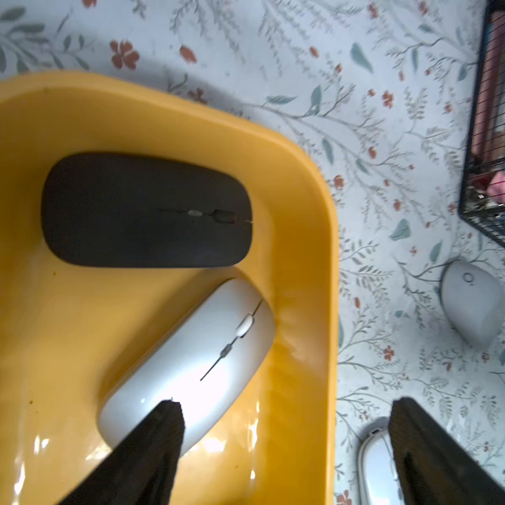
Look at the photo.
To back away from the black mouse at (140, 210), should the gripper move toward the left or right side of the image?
Right
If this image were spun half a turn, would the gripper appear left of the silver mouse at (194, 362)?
Yes
